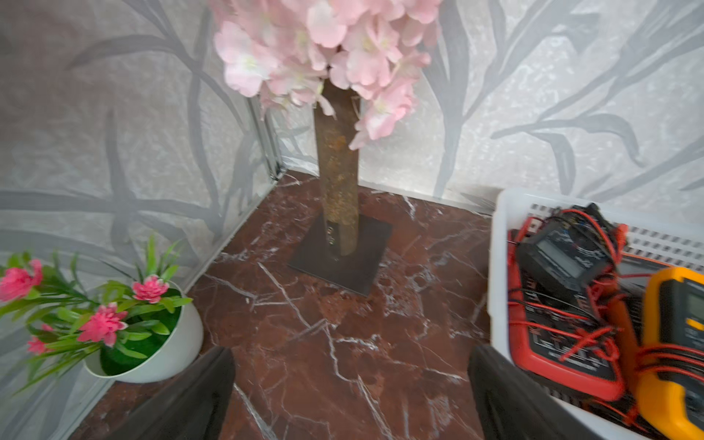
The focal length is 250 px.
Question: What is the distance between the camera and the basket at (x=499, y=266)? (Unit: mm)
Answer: 275 mm

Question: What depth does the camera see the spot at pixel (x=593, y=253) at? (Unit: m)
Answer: 0.272 m

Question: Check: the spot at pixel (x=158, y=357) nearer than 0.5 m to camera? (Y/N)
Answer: Y

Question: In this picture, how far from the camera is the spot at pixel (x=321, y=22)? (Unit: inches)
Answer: 5.5 in

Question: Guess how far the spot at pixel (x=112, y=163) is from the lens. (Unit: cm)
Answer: 31.9 cm

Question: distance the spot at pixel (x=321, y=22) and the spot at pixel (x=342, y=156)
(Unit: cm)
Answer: 14.1 cm

